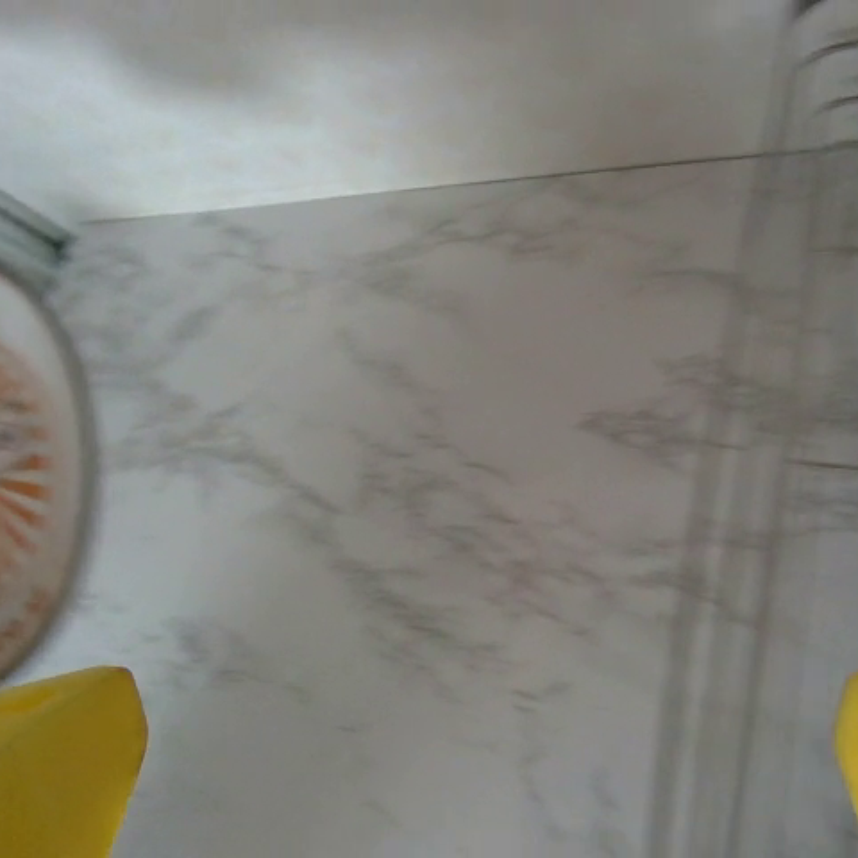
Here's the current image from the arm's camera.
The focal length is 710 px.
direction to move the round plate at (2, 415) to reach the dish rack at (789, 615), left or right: right
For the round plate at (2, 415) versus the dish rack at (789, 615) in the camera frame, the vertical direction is up.
